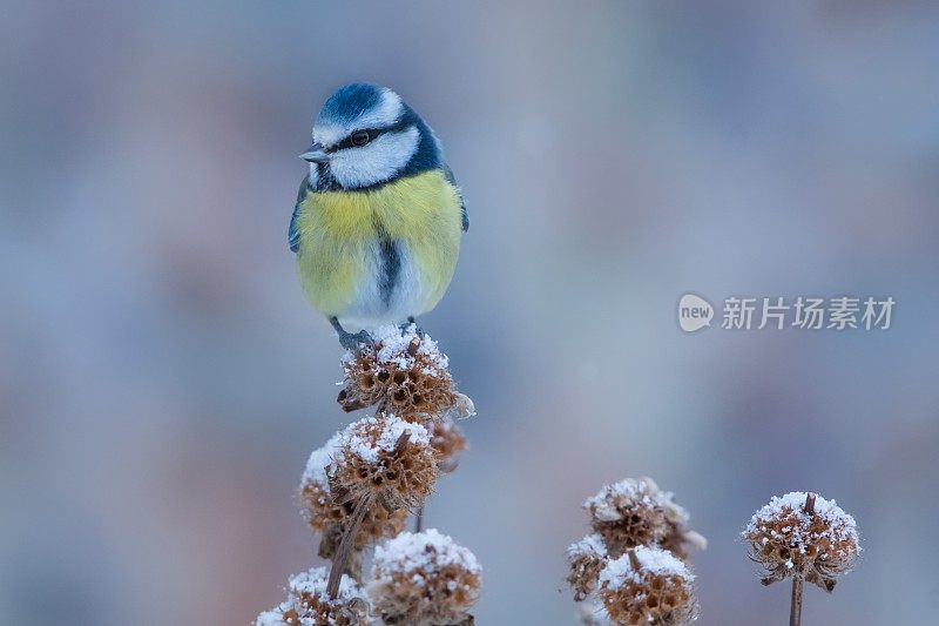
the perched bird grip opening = 61 mm.
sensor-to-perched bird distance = 540 mm.
